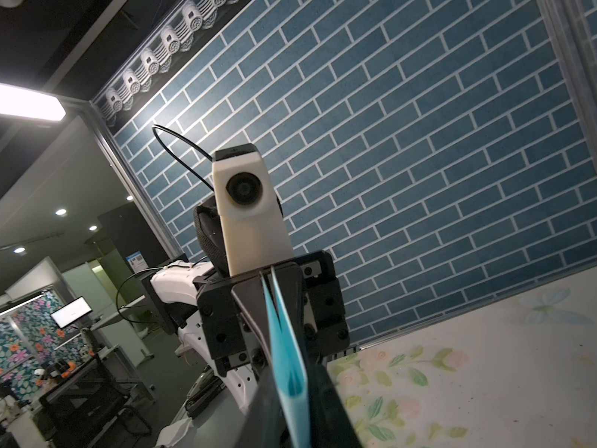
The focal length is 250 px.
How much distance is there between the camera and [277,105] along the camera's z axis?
0.608m

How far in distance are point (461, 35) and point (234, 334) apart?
670 mm

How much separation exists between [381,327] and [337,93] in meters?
0.579

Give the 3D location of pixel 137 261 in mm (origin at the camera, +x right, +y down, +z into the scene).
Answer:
(-548, 120, 827)

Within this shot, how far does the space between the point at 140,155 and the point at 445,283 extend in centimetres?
88.4

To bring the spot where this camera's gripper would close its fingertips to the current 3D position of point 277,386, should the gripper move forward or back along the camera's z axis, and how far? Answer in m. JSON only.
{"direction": "back", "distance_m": 0.017}

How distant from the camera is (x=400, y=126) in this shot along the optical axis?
58.3 centimetres

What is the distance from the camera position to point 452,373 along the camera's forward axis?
0.471m

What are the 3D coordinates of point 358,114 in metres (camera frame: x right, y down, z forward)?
(0.135, -0.231, 0.588)

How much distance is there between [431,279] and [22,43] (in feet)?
8.536

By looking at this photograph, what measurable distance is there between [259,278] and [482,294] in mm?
706

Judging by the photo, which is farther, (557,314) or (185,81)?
(185,81)

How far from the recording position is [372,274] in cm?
67.6

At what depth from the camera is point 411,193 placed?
61.4 centimetres

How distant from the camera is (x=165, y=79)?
634 mm

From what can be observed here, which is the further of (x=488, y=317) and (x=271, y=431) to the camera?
(x=488, y=317)

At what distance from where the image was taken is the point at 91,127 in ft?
2.229

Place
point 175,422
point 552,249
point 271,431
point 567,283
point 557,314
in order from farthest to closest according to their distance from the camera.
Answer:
point 175,422
point 552,249
point 567,283
point 557,314
point 271,431

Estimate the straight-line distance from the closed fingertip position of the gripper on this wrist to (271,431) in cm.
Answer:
3.0

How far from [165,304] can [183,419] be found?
556 mm

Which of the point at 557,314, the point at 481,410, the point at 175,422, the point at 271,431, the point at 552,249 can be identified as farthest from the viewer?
the point at 175,422

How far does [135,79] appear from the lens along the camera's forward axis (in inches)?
25.51

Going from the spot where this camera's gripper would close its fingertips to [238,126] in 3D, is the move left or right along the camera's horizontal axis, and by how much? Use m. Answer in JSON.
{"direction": "left", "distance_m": 0.146}

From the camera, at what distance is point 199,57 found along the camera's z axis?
605 mm

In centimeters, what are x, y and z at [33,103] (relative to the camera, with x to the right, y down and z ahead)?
(-59.2, -25.1, 54.4)

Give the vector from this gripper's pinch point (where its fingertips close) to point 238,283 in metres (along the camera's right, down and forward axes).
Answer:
(-0.034, -0.019, 0.060)
